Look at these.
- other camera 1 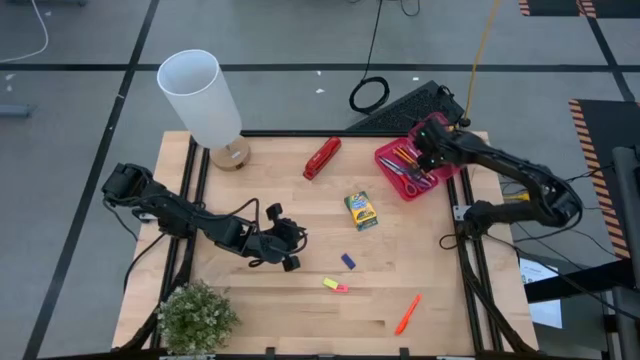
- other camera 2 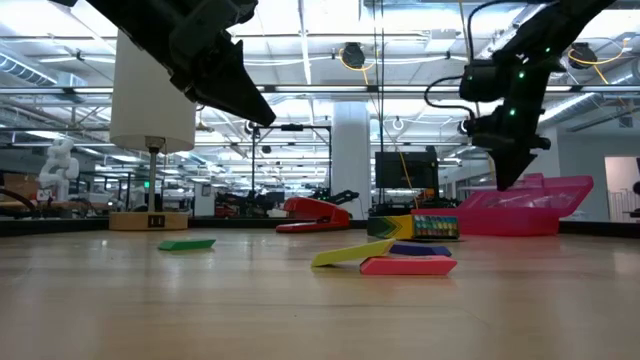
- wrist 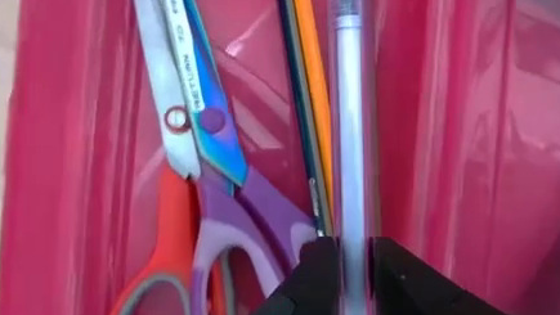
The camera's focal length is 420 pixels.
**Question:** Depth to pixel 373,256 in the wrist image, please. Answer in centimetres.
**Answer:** roughly 9.5cm

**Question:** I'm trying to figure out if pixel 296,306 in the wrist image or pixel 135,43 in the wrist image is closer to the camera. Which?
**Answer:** pixel 296,306 in the wrist image

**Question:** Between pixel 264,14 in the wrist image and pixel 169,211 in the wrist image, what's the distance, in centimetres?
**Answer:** roughly 9.2cm

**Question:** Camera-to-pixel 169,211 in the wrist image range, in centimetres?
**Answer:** roughly 17.0cm

